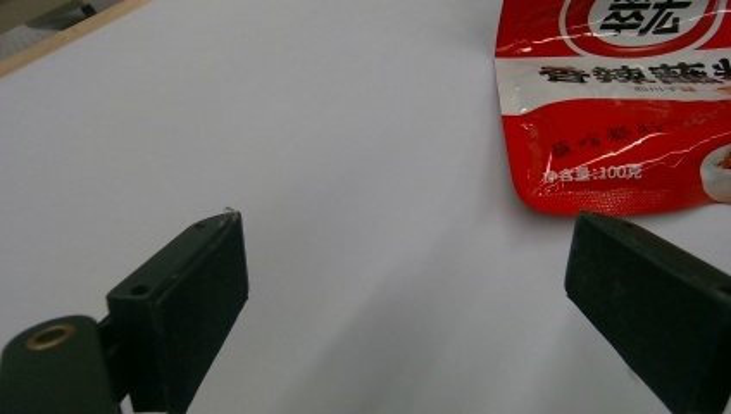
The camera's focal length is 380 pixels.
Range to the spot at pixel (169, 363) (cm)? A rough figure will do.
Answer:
The camera is 6 cm from the spot at pixel (169, 363).
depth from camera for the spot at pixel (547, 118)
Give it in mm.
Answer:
I'd say 180 mm.
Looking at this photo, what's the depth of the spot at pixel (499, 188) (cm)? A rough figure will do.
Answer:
Roughly 18 cm from the viewpoint.
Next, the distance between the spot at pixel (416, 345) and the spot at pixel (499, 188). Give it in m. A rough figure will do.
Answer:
Estimated: 0.08 m.
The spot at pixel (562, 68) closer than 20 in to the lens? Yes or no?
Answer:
yes
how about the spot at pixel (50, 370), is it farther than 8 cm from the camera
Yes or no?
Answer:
no
